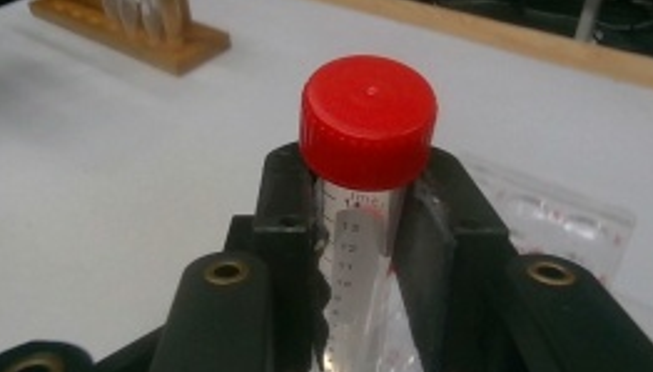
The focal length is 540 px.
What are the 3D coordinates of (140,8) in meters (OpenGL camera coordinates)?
(-0.163, 0.155, -0.460)

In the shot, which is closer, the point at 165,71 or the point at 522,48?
the point at 165,71

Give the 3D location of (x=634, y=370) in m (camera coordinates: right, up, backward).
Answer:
(0.029, -0.018, -0.054)

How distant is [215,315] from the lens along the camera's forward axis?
0.202 ft

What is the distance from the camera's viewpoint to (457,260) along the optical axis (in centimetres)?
7.5

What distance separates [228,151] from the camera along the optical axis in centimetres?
38.3

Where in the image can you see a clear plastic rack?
(562,223)

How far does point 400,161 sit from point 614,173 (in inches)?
13.00

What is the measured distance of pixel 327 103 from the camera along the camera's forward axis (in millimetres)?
81

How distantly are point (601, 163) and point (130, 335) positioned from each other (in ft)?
1.021

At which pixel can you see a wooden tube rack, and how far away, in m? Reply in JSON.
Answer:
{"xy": [113, 3], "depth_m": 0.486}

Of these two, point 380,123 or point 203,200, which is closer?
point 380,123

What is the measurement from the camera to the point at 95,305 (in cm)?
28.3

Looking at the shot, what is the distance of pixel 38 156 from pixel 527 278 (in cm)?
38.9

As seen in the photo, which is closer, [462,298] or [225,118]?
[462,298]

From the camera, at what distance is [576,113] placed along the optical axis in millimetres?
412

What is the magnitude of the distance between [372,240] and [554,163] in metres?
0.313

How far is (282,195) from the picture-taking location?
0.083 metres

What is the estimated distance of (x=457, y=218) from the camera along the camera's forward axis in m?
0.077
